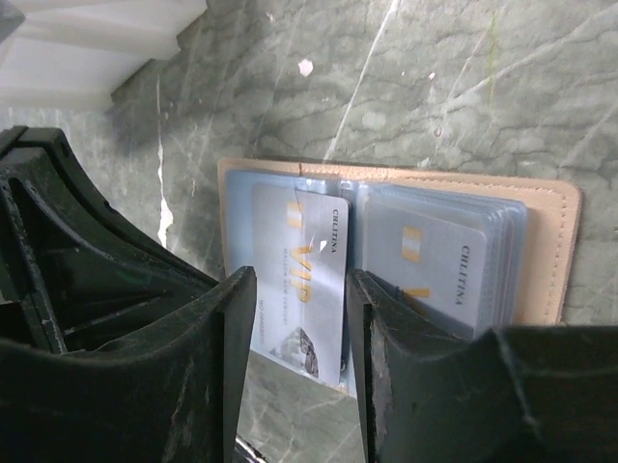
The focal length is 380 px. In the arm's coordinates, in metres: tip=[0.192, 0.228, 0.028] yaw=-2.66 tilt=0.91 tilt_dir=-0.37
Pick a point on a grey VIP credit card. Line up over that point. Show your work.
Grey VIP credit card: pixel (299, 226)
Spot straight below the gripper: (326, 264)
Error right in the image ≈ -0.015 m
Error up in the image ≈ 0.014 m
Image right, in the arm's axes = (cos(yaw), sin(yaw)) = (cos(-2.66), sin(-2.66)) = (-0.886, -0.463)
Image up, in the arm's axes = (-sin(yaw), cos(yaw)) = (0.463, -0.886)
Move = error right × image right + error up × image up = -0.015 × (-0.886, -0.463) + 0.014 × (0.463, -0.886) = (0.020, -0.005) m
Goal = tip + move = (0.192, 0.228) + (0.020, -0.005) = (0.212, 0.223) m
Distance to move = √(0.020² + (-0.005)²) = 0.021 m
Lined up before moving (within 0.02 m)? 0.021 ≥ 0.02, so no
